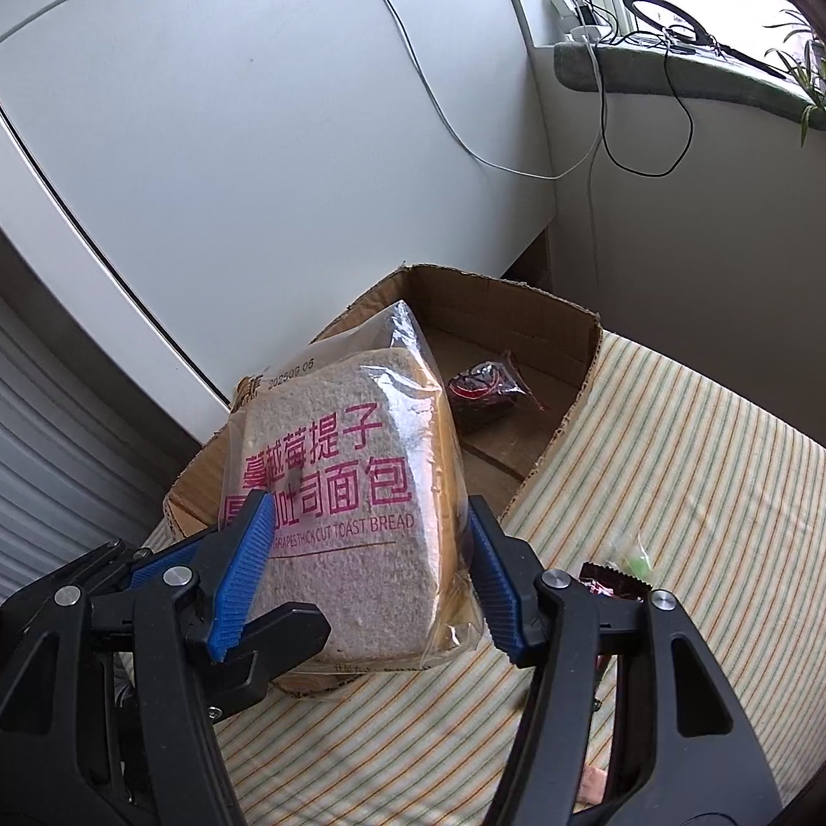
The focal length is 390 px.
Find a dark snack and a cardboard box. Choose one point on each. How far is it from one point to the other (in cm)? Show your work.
Dark snack: pixel (485, 391), depth: about 22.1 cm
Cardboard box: pixel (471, 316), depth: about 28.0 cm
Offset across the image: about 5.8 cm
Depth offset = 28.0 - 22.1 = 5.9 cm
Total distance = sqrt(offset across the image^2 + depth offset^2) = sqrt(5.8^2 + 5.9^2) = 8.3 cm
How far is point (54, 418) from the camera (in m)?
0.323
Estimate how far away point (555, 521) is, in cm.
19.5
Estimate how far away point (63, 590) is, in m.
0.060
